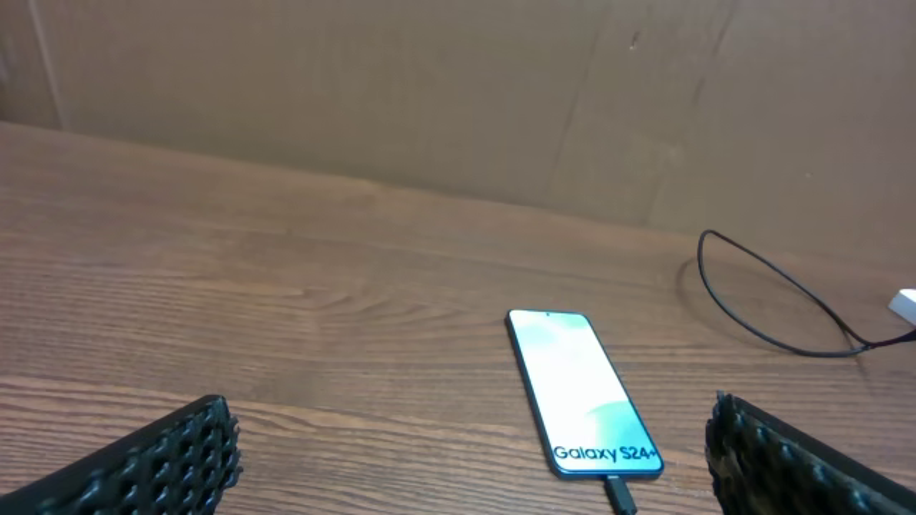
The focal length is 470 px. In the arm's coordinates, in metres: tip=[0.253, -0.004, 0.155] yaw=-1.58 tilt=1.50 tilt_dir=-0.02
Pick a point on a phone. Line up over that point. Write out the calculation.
Phone: pixel (598, 445)
Going straight down, the gripper lands: below the image
Error right in the image ≈ 0.123 m
Error up in the image ≈ 0.132 m
Image right, in the arm's axes = (cos(yaw), sin(yaw)) = (cos(-1.58), sin(-1.58)) = (-0.009, -1.000)
Image up, in the arm's axes = (-sin(yaw), cos(yaw)) = (1.000, -0.009)
Move = error right × image right + error up × image up = 0.123 × (-0.009, -1.000) + 0.132 × (1.000, -0.009) = (0.131, -0.124) m
Target = tip + move = (0.253, -0.004) + (0.131, -0.124) = (0.384, -0.128) m
Distance to move = √(0.131² + (-0.124)²) = 0.180 m
Lined up before the move (within 0.02 m)? 0.180 ≥ 0.02, so no
